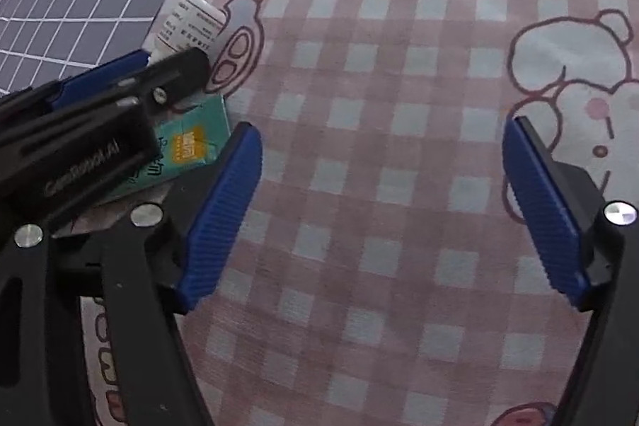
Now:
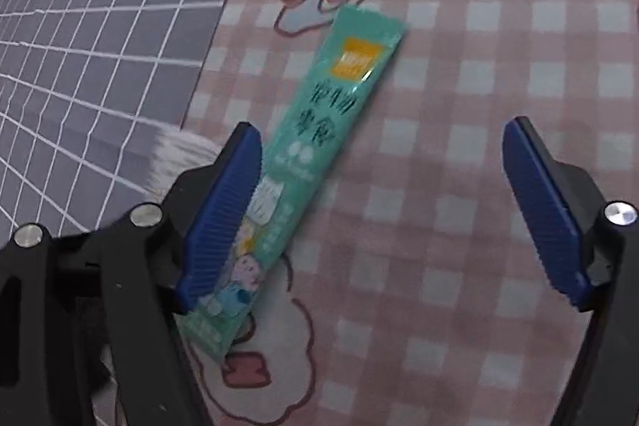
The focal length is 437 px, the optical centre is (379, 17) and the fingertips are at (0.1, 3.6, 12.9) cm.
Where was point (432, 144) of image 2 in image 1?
[282, 237]
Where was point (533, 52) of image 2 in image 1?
[387, 157]
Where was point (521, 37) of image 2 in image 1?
[377, 139]
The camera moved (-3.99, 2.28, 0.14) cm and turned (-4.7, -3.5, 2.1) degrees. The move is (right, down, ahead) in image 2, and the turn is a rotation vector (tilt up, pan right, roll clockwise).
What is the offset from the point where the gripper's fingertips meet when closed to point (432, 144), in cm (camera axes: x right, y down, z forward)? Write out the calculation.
Same point in image 1: (282, 237)
Lens distortion: too large to triangulate
Depth by eye ≈ 13.9 cm
Right of the camera ≈ 1.8 cm
Down from the camera ≈ 4.2 cm
Offset = (right, down, depth) − fingertips = (1.8, 4.2, 13.9) − (0.1, 3.6, 12.9) = (1.7, 0.6, 1.0) cm
Between the fingers? maybe
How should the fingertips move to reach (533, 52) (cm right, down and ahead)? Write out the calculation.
Same point in image 1: (387, 157)
Lens distortion: small
Without the rotation = (387, 157) rotated by (4.7, 3.5, -2.1) degrees = (418, 118)
Parallax in x = 418 − 533 = -115 px
Pixels from centre = 418 − 379 = 39 px
Depth = (focal length × move right − pixels from centre × move ahead) / parallax = (437 × (-3.99) − 39 × 0.14) / (-115) = (-1743.63 − 5.46) / (-115) = -1749.09 / (-115) = 15.2 cm
Right of the camera ≈ 5.6 cm
Down from the camera ≈ 1.3 cm
Offset = (right, down, depth) − fingertips = (5.6, 1.3, 15.2) − (0.1, 3.6, 12.9) = (5.5, -2.3, 2.3) cm
Between the fingers? no
